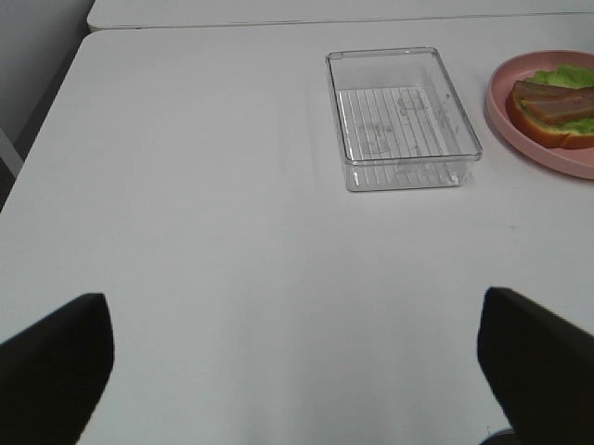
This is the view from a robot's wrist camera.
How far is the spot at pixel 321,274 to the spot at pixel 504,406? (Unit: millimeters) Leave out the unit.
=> 305
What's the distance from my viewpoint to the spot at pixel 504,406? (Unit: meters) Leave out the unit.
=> 0.110
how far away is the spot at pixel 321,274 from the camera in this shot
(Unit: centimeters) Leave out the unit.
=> 41.4
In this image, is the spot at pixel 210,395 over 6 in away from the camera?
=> Yes
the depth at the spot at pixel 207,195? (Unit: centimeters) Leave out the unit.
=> 47.7
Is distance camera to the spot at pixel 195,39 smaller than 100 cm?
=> Yes
